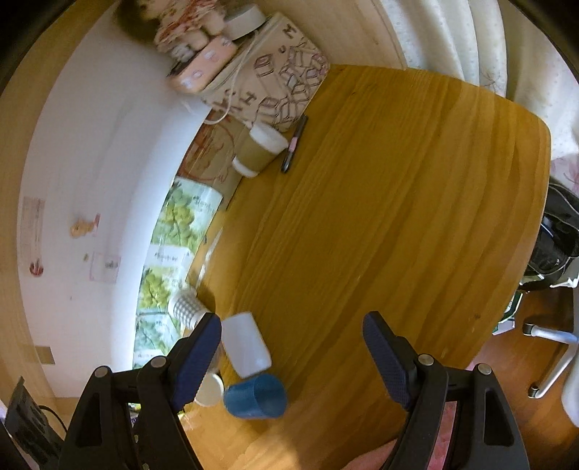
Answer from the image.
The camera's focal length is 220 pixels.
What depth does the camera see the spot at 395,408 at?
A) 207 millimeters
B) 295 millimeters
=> A) 207 millimeters
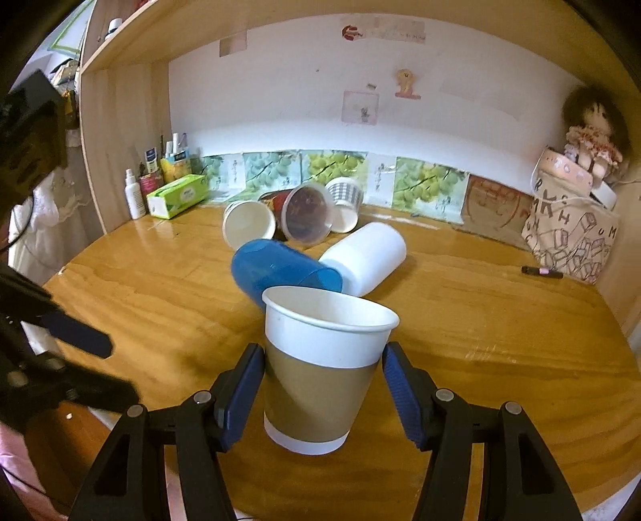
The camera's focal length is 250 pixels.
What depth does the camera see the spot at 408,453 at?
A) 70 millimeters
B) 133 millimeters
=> B) 133 millimeters
